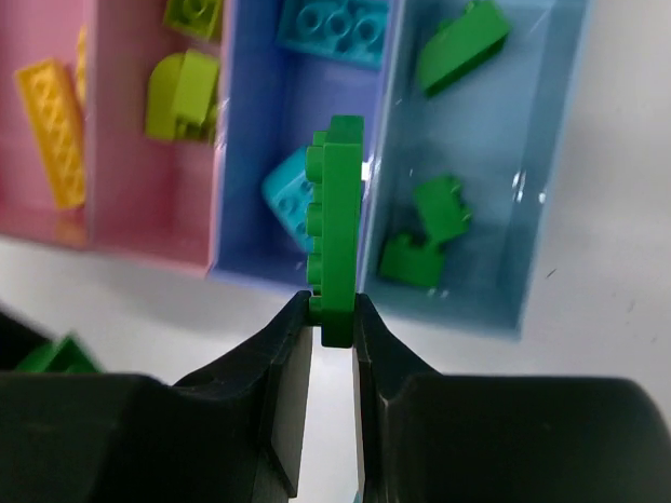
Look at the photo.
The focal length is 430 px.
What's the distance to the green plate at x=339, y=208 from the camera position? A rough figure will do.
roughly 0.11 m
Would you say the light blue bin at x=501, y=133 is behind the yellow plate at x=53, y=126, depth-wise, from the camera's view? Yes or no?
no
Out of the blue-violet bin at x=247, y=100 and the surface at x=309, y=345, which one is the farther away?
the blue-violet bin at x=247, y=100
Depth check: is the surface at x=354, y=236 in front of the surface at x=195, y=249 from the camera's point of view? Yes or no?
yes
